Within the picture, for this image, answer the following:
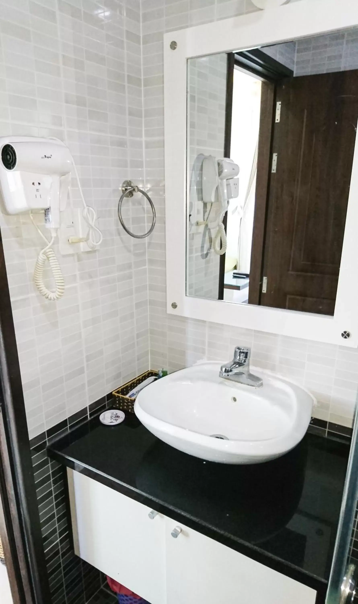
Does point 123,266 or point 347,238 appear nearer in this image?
point 347,238

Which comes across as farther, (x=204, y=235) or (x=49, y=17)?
(x=204, y=235)

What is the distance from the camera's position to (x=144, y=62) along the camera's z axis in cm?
135

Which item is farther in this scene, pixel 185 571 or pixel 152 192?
pixel 152 192

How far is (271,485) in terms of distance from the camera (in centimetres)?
106

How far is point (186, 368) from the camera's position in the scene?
4.56 ft

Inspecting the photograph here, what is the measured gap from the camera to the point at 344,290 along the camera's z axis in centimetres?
112

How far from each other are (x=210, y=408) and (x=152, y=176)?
87cm

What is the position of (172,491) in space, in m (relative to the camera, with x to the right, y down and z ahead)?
(-0.02, 0.52, 1.05)

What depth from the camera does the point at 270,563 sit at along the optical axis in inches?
34.4

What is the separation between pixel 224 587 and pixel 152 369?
83 centimetres

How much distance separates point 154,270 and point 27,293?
1.87ft

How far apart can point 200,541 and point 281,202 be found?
39.6 inches

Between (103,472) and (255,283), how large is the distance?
0.77m

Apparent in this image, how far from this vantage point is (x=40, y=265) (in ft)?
3.48

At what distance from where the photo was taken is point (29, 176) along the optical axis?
0.96 metres

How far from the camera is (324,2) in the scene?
1004 mm

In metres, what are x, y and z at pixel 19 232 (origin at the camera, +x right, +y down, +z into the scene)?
(-0.43, -0.19, 1.03)

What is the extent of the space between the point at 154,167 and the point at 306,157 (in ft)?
1.79

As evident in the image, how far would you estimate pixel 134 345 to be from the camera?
1543 millimetres

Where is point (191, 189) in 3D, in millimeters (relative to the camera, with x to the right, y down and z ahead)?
(46, -403, 1372)
